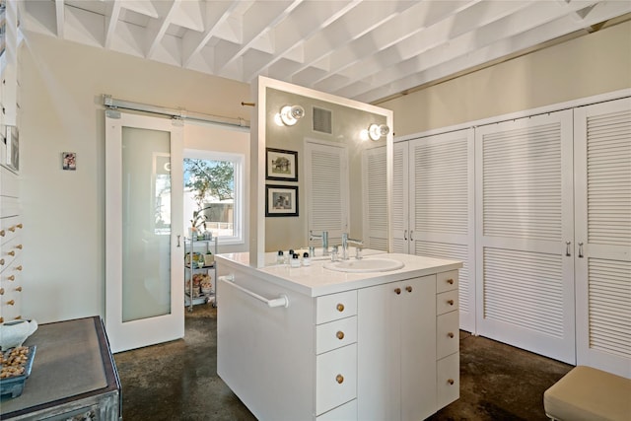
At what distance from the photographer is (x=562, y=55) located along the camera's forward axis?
8.79 feet

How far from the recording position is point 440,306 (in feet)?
6.61

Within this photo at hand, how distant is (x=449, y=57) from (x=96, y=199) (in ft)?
11.4

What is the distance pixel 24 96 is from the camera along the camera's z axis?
8.27 ft

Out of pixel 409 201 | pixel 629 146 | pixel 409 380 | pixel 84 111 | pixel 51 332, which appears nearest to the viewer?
pixel 51 332

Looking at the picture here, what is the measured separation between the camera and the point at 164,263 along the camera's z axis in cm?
318

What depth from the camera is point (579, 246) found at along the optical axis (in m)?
2.56

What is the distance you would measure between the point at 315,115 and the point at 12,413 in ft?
6.49

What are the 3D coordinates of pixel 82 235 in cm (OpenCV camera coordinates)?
(-201, 21, 278)

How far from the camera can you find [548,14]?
232cm

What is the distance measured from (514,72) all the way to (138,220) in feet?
12.3

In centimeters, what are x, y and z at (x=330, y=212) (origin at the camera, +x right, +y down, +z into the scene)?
(11, 1, 233)

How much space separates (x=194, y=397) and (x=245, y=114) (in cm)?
278

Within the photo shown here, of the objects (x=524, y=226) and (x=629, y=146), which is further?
(x=524, y=226)

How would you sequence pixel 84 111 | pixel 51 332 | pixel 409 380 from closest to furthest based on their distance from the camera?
1. pixel 51 332
2. pixel 409 380
3. pixel 84 111

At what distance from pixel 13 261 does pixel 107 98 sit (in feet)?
4.91

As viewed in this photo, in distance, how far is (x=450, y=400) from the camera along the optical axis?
2043mm

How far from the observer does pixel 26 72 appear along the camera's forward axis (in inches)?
99.9

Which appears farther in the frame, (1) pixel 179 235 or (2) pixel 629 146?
(1) pixel 179 235

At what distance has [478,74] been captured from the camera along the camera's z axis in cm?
323

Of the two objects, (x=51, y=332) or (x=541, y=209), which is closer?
(x=51, y=332)

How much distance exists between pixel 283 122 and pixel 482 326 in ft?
9.09

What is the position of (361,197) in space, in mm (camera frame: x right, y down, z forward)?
(357, -100, 2510)
